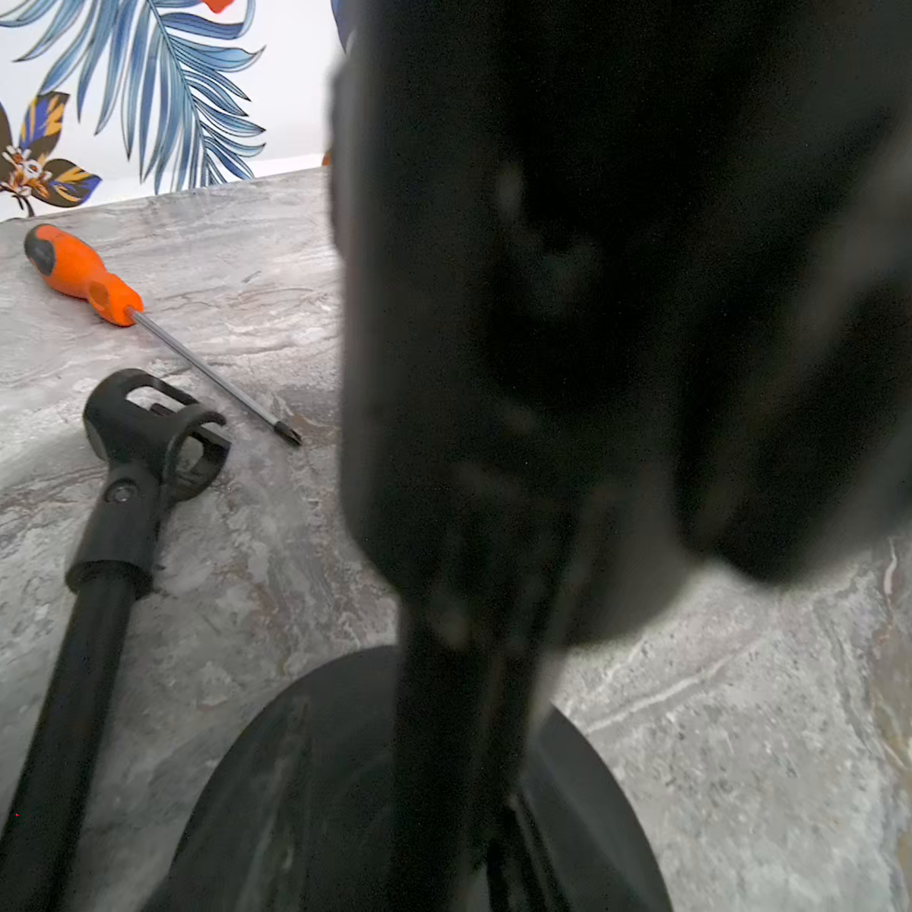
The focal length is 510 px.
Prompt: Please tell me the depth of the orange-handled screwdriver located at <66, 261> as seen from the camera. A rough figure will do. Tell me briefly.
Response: I'd estimate 12in.

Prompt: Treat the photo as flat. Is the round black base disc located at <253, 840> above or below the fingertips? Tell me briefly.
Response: In the photo, the round black base disc located at <253, 840> is below the fingertips.

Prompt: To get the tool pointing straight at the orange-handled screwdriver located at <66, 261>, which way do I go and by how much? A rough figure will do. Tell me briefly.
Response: Move the gripper 8in to the left and 1in up.

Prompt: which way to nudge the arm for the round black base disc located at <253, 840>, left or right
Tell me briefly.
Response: It's left for the round black base disc located at <253, 840>.

